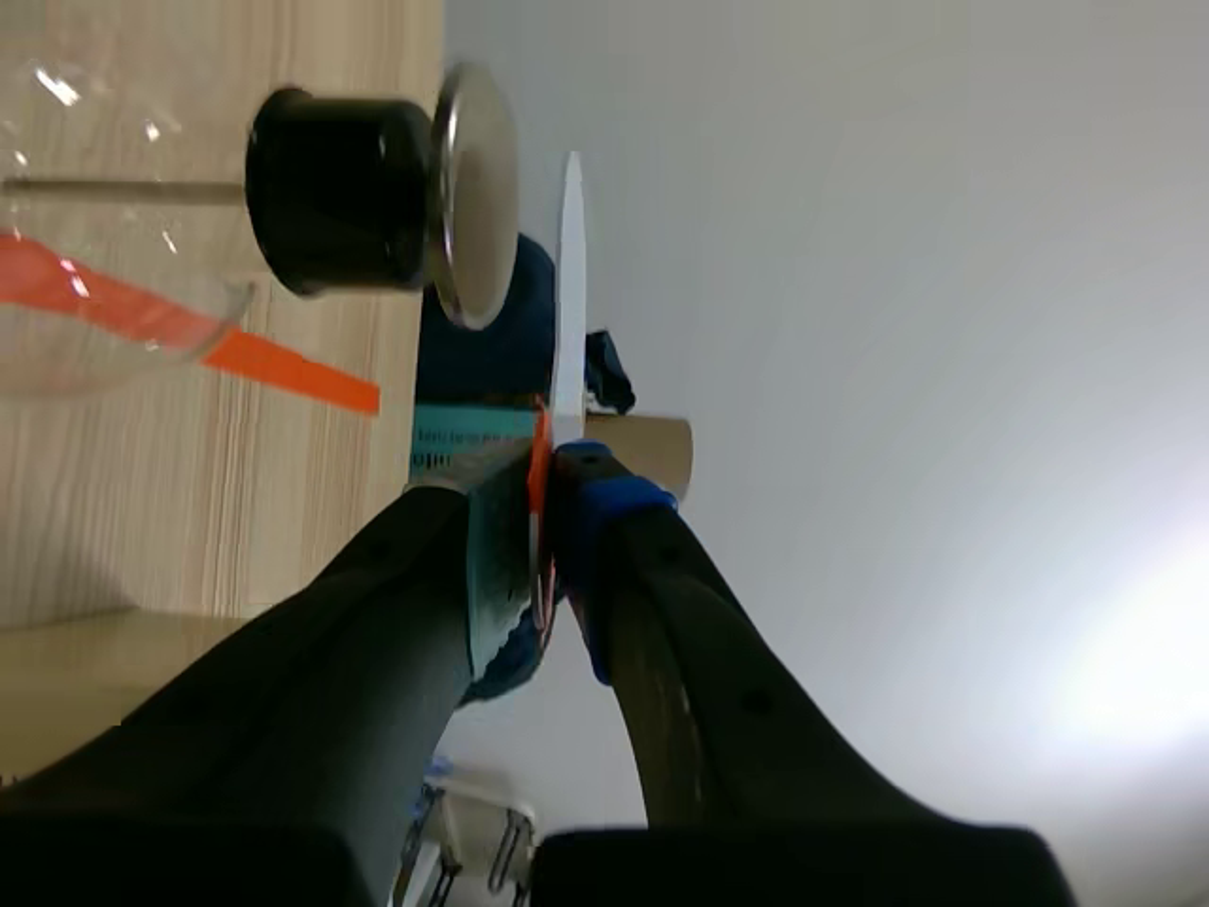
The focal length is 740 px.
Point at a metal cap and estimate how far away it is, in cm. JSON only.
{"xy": [475, 191], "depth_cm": 13.0}
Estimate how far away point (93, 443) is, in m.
0.240
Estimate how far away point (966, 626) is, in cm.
139.9
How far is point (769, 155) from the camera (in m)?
0.940
